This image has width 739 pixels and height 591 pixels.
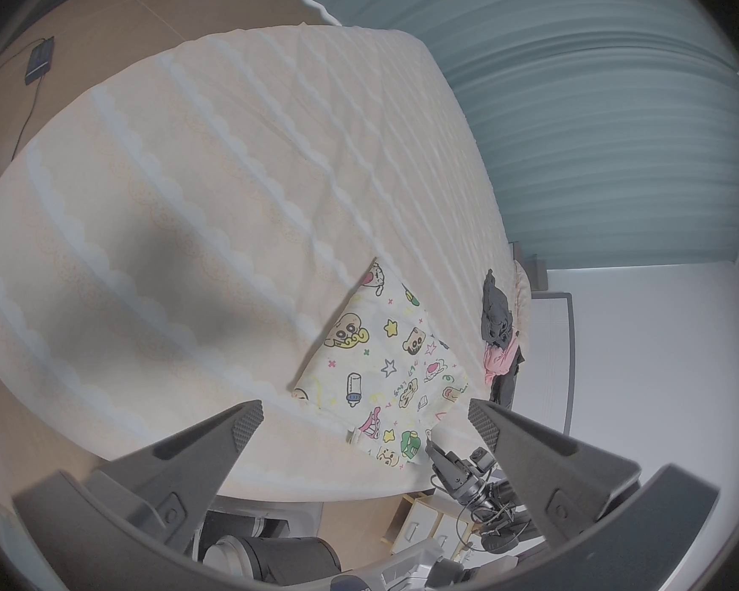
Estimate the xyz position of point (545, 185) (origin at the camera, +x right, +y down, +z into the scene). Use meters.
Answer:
(1.221, -0.761, 1.177)

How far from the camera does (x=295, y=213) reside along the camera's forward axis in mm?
212

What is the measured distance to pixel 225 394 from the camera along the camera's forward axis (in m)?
0.151

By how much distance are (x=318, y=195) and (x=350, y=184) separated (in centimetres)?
5.9

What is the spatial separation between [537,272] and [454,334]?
1795 mm

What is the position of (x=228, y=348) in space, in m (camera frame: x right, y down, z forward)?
(-0.115, 0.043, 0.158)

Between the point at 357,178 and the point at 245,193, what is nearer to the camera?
the point at 245,193

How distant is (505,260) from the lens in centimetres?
117.8

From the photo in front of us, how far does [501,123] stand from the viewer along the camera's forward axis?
1000mm

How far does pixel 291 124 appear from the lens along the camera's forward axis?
205mm

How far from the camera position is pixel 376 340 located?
249 millimetres

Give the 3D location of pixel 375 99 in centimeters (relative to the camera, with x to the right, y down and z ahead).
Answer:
(1.4, -36.2, 32.3)

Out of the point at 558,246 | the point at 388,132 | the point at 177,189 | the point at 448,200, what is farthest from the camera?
the point at 558,246

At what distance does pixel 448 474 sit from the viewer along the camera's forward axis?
0.269 metres

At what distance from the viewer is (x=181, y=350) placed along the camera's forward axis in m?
0.130

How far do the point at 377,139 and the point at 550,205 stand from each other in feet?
5.488

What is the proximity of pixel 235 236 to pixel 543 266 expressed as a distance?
7.698 feet

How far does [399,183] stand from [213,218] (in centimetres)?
30.4

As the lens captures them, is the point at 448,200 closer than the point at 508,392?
Yes

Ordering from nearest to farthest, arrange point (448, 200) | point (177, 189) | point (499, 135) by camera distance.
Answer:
point (177, 189) < point (448, 200) < point (499, 135)

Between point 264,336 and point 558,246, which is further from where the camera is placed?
point 558,246

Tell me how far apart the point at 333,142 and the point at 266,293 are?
21.3 centimetres

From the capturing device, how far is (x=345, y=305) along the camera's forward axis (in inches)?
10.10
